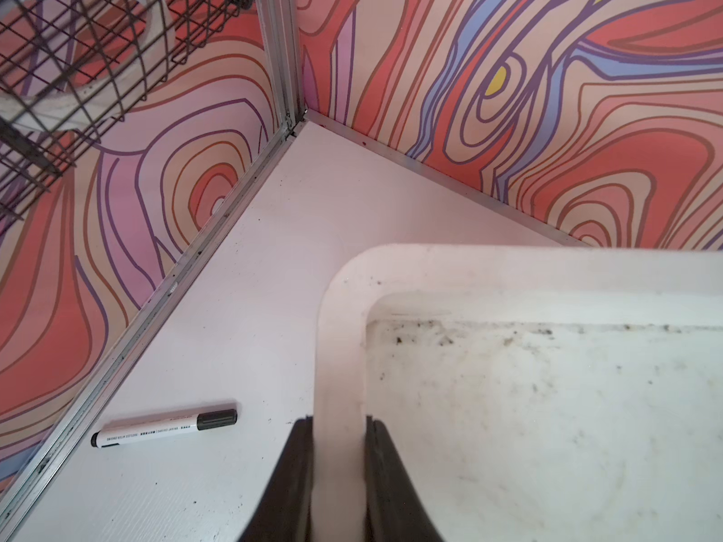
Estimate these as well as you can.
What is the distance between the camera and the spot at pixel (130, 168), in cm? Answer in a sentence.
=> The distance between the camera and the spot at pixel (130, 168) comes out to 28.5 cm.
The spot at pixel (345, 516) is how far from the camera, in cm? Answer in a sentence.
=> In this image, the depth of the spot at pixel (345, 516) is roughly 6.0 cm.
Is the spot at pixel (628, 477) set back farther from the camera than the spot at pixel (410, 43)? (yes/no)
=> no
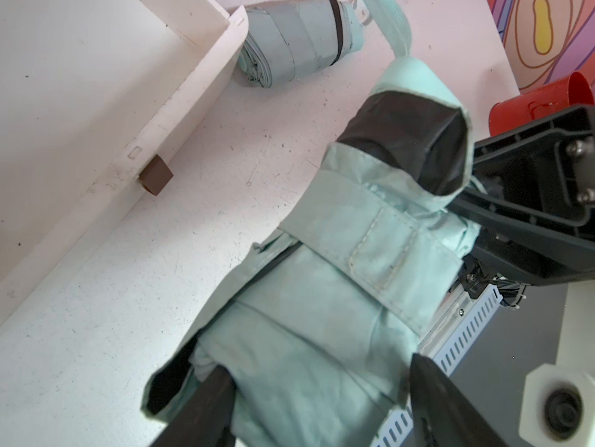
What is the distance between the camera and the spot at pixel (102, 409), in cm? Answer in a sentence.
=> The distance between the camera and the spot at pixel (102, 409) comes out to 23.9 cm.
The spot at pixel (527, 393) is how far from the camera, in cm? Answer in a sentence.
=> In this image, the depth of the spot at pixel (527, 393) is roughly 13.0 cm.
Is the spot at pixel (330, 86) set back farther from the camera than the spot at pixel (563, 140)? (yes/no)
=> yes
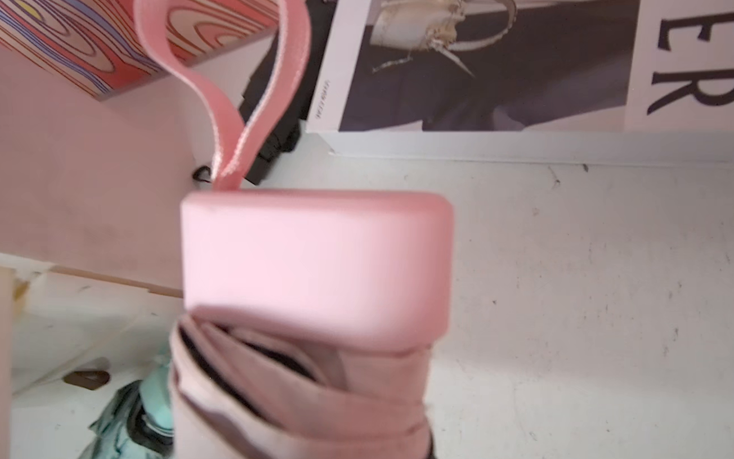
What is the distance between the camera and the spot at pixel (90, 268), in cm? Answer in a sentence.
=> The distance between the camera and the spot at pixel (90, 268) comes out to 24.6 cm.
The spot at pixel (353, 112) is how far from the camera, in cm? Answer in a sentence.
=> In this image, the depth of the spot at pixel (353, 112) is roughly 29.2 cm.
Is the spot at pixel (689, 324) set back farther from the camera than the spot at pixel (277, 236)? (yes/no)
=> yes
